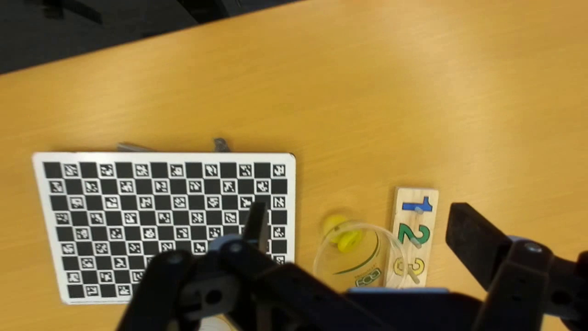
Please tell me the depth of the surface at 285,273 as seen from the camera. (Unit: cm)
9.3 centimetres
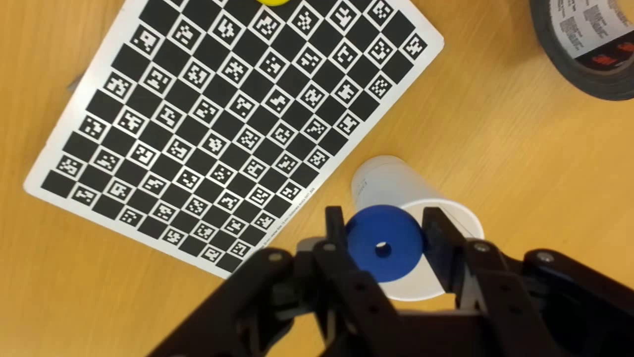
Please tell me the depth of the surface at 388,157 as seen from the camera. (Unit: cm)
33.0 centimetres
